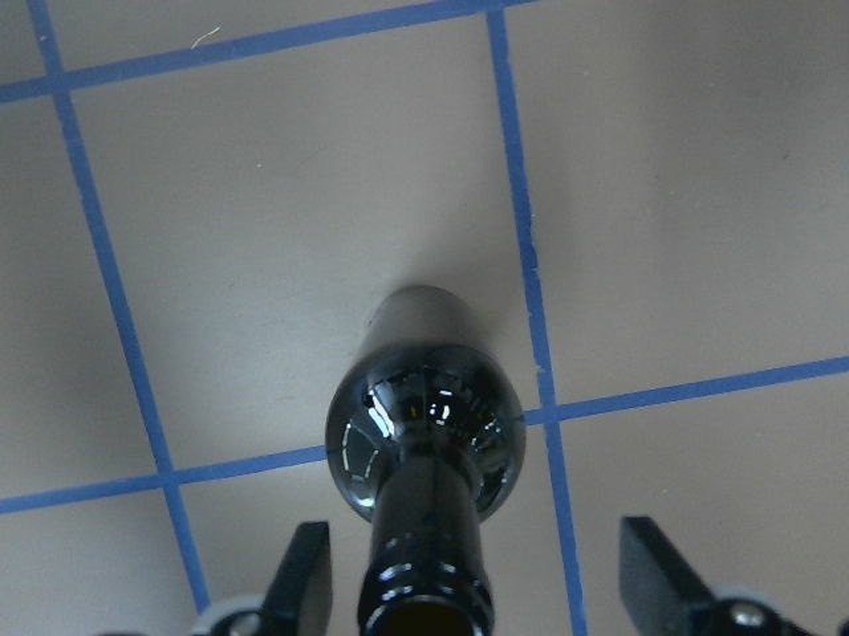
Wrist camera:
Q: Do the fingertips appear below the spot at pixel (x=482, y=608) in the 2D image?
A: No.
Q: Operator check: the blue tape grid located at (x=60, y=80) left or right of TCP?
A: Left.
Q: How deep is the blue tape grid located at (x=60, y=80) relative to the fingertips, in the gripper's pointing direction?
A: Approx. 19.0 centimeters.
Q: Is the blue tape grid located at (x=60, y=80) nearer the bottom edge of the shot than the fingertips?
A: No.
